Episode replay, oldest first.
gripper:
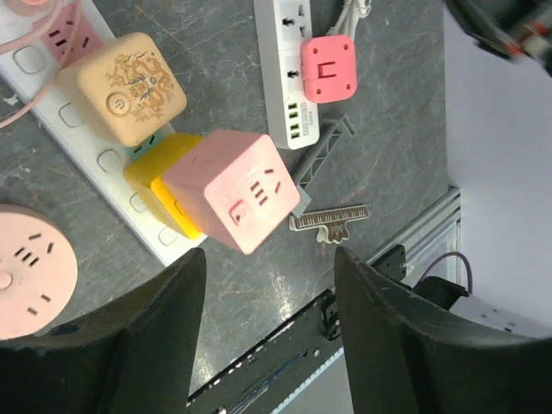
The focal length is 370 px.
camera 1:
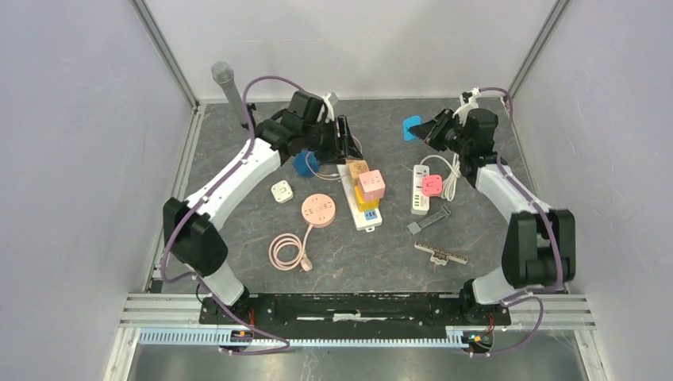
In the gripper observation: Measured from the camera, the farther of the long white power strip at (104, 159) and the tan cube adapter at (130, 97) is the long white power strip.
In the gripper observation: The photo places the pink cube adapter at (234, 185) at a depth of 227 mm.
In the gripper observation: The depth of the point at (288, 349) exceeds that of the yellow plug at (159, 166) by 251 mm.
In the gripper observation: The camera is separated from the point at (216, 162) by 234 mm.
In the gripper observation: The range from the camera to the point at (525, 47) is 210 mm.
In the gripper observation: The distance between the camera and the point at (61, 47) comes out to 254 mm.
